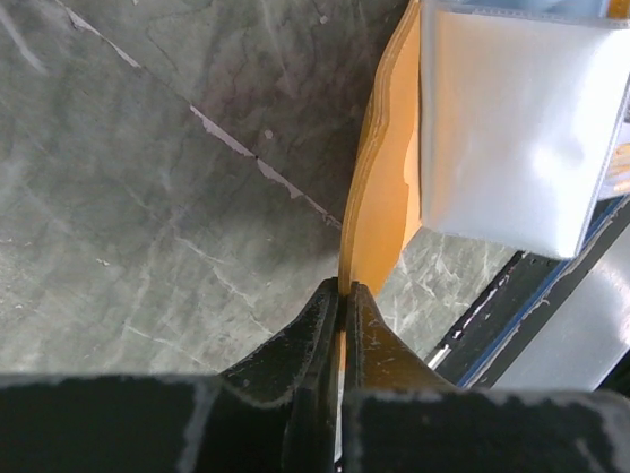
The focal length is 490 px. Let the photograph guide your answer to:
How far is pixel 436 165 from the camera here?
16.8cm

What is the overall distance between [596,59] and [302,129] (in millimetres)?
87

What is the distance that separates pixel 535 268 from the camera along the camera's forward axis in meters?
0.315

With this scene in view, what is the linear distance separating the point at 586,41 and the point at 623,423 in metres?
0.126

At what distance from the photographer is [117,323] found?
15.6 cm

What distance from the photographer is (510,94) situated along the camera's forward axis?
0.467ft

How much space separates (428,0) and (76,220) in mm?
117

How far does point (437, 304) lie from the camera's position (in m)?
0.268

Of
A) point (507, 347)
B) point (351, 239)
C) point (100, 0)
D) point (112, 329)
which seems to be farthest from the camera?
point (507, 347)

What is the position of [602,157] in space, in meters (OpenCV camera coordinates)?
(0.092, -0.025, 0.146)

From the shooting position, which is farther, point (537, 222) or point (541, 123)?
point (537, 222)

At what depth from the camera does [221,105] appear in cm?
13.6

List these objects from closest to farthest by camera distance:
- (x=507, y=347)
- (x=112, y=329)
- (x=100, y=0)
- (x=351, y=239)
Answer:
(x=100, y=0)
(x=351, y=239)
(x=112, y=329)
(x=507, y=347)

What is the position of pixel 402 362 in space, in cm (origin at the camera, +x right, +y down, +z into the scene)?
(1.5, 2.2, 8.4)

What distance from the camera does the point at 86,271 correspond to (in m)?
0.141

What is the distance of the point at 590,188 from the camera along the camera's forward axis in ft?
0.507

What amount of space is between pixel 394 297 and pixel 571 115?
0.409 feet

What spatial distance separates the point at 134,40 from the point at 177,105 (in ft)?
0.061

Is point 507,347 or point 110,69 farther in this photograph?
point 507,347

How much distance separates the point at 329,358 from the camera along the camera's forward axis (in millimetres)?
88

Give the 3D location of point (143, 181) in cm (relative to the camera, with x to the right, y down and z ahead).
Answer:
(-4.6, -1.5, 13.6)

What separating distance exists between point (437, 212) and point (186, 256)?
89mm
